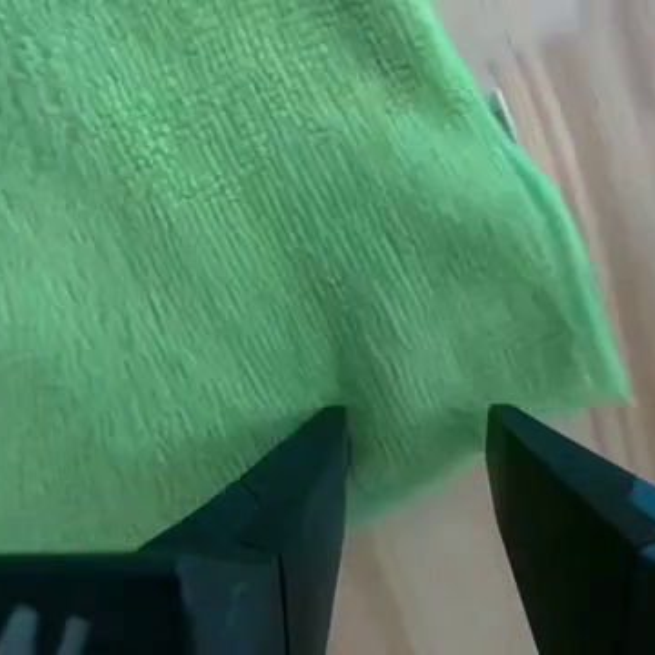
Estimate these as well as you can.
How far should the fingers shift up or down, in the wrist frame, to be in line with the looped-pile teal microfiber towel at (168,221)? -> up by 0.037 m
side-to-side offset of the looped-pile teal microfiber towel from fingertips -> left by 0.045 m
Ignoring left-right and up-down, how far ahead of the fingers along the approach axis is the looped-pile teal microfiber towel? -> 0.008 m
